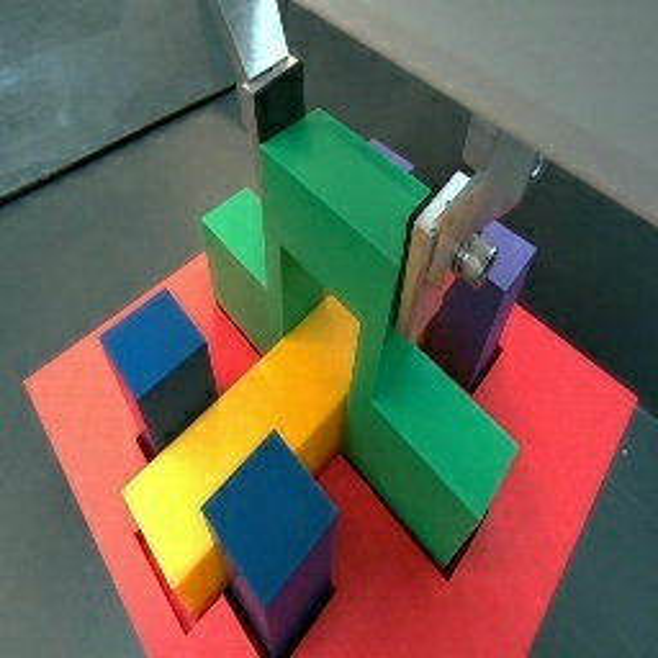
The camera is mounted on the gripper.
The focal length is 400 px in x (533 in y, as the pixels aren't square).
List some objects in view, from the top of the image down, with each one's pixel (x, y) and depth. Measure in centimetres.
- purple block: [376, 145]; 22.3 cm
- purple block: [463, 335]; 19.8 cm
- blue block: [158, 355]; 14.9 cm
- yellow block: [299, 389]; 17.5 cm
- red board: [566, 415]; 20.4 cm
- blue block: [273, 525]; 11.9 cm

